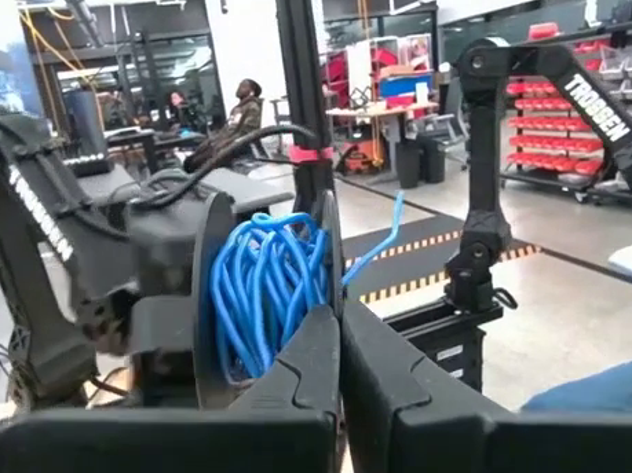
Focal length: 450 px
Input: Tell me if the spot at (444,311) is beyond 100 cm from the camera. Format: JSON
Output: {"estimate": false}
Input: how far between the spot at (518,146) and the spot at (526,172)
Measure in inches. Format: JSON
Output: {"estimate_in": 9.3}
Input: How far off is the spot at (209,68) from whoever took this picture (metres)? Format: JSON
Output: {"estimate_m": 4.844}
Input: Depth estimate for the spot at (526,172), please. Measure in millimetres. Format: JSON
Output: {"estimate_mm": 3895}
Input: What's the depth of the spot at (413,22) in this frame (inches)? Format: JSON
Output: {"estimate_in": 209.1}
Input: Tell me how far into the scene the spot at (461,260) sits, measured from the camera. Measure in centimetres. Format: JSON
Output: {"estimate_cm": 70.7}
